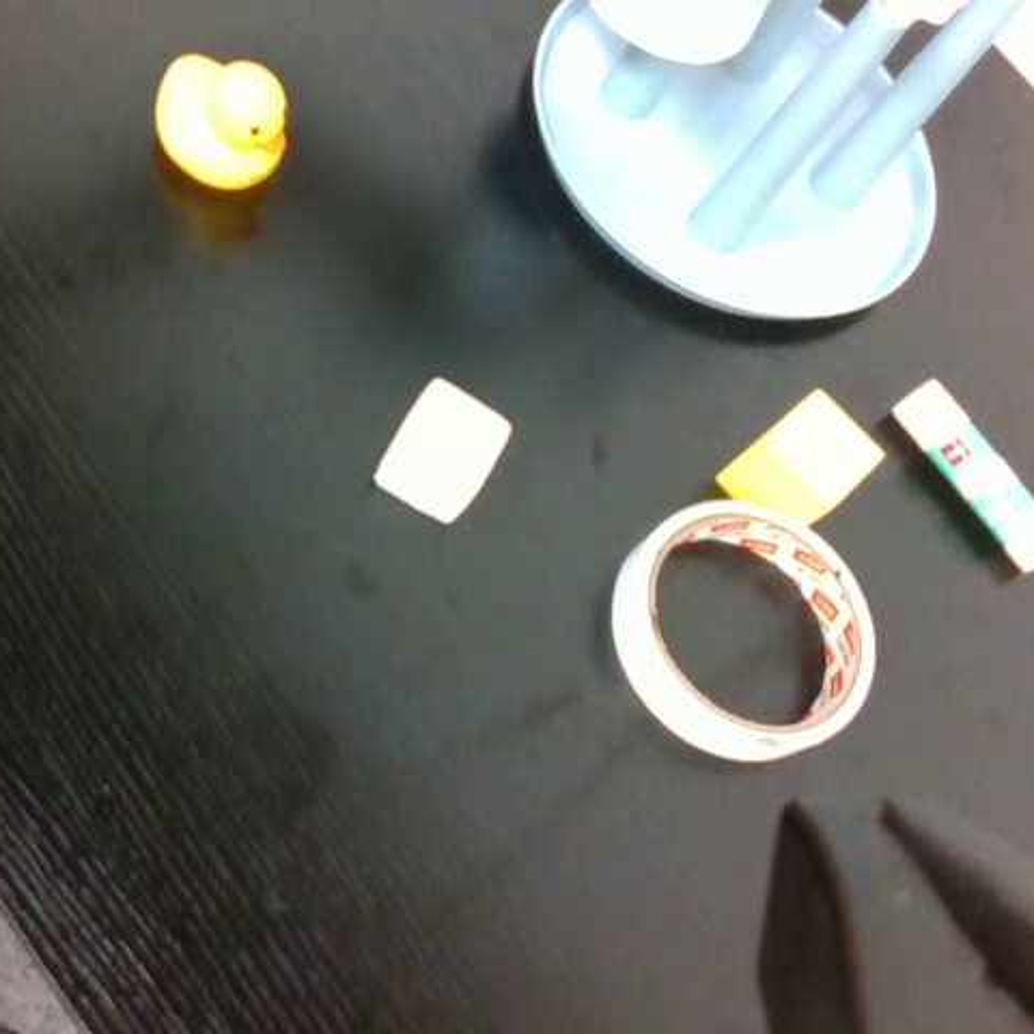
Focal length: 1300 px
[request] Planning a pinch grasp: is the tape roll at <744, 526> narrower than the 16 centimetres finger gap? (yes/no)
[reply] yes
